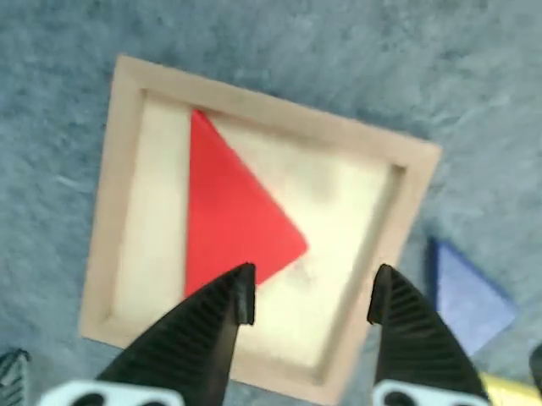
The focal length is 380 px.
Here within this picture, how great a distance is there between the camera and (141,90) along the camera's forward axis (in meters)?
0.141

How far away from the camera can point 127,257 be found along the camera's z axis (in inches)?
6.52

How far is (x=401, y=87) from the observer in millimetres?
142

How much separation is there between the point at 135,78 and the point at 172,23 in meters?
0.025

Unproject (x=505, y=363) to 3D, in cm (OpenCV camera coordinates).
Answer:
(9.9, 7.1, 16.9)

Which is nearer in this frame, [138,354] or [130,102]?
[138,354]

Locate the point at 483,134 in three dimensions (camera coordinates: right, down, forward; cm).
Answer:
(7.6, -2.6, 14.4)

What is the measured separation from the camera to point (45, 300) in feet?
0.582

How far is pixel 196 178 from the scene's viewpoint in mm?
150

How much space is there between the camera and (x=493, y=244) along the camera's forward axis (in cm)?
15.6

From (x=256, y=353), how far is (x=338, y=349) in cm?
3.7

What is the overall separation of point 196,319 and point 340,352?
9.1 centimetres

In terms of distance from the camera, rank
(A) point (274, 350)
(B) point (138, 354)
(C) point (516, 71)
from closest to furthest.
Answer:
(B) point (138, 354) → (C) point (516, 71) → (A) point (274, 350)

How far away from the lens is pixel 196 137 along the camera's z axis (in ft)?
0.478

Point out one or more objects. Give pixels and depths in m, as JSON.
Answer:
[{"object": "blue triangle", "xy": [466, 296], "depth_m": 0.152}, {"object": "red triangle", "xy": [224, 212], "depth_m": 0.153}, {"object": "square wooden tray", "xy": [114, 194], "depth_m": 0.152}]

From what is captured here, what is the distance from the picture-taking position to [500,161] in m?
0.146

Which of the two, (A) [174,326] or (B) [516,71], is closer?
(A) [174,326]
